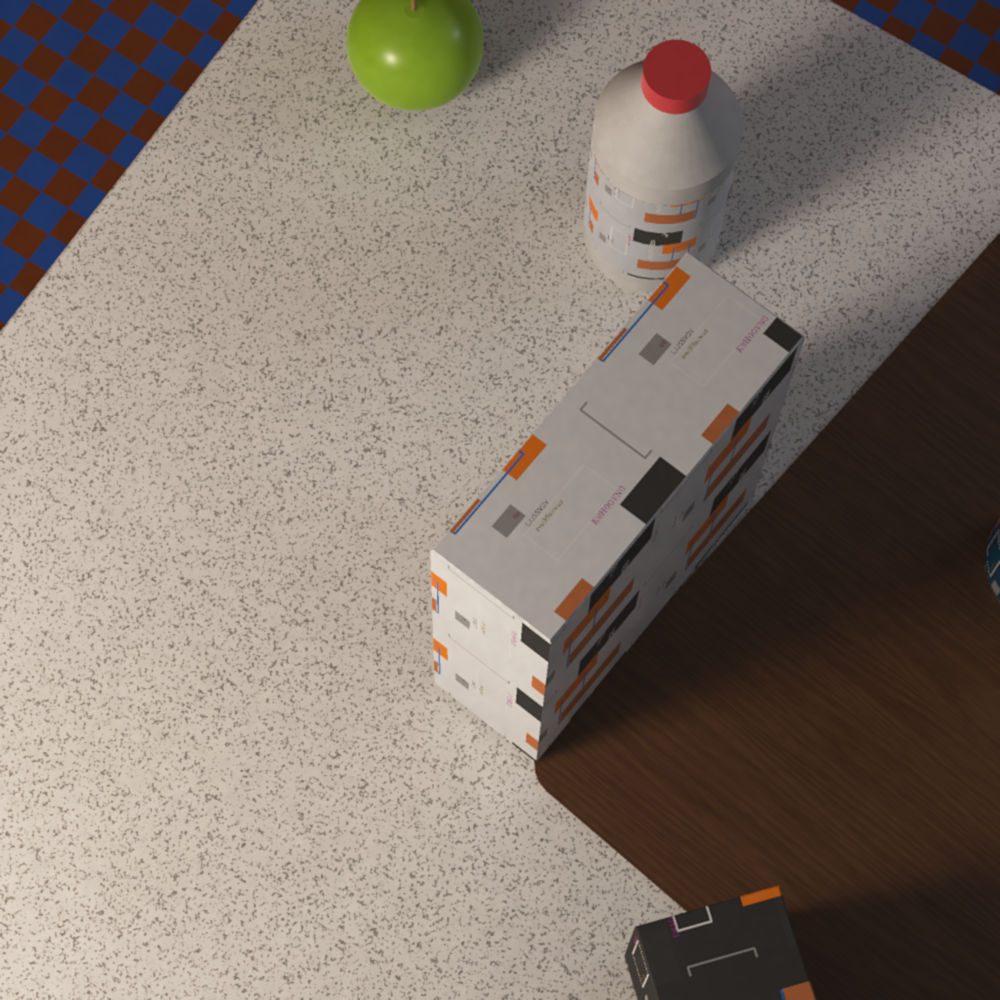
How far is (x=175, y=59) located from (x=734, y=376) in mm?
1220

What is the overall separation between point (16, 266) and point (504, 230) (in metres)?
0.908

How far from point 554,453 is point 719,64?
1.180 feet

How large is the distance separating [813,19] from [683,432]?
0.373 metres

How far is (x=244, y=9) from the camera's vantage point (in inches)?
85.76

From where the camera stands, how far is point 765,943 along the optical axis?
108.6cm

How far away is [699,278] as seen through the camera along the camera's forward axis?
1.056m

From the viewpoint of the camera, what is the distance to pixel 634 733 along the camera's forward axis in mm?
1194

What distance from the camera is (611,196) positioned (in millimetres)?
1194

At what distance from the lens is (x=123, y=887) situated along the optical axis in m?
1.168

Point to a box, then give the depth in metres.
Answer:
(608, 505), 1.023 metres

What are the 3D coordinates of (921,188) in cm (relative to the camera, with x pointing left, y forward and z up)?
(-21.1, 129.1, 15.6)

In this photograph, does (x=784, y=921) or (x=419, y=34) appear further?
(x=419, y=34)

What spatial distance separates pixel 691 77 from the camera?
112.8cm

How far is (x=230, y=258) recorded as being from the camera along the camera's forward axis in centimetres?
127.2

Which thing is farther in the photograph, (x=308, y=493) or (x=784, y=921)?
(x=308, y=493)

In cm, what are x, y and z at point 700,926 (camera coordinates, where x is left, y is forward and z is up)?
(-8.4, 108.8, -18.0)

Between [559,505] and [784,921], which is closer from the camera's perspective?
[559,505]
